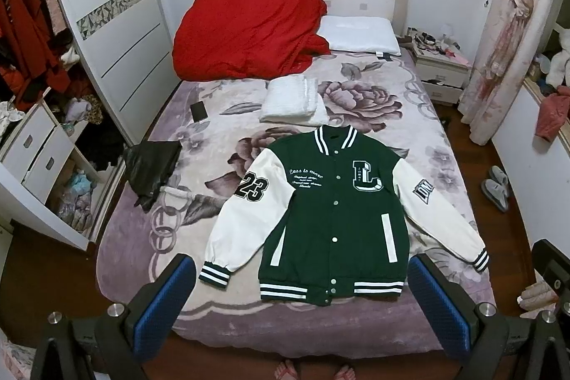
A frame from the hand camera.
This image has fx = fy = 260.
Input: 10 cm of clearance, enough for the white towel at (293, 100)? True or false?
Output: False.
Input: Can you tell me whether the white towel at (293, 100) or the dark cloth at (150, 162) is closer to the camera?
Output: dark cloth
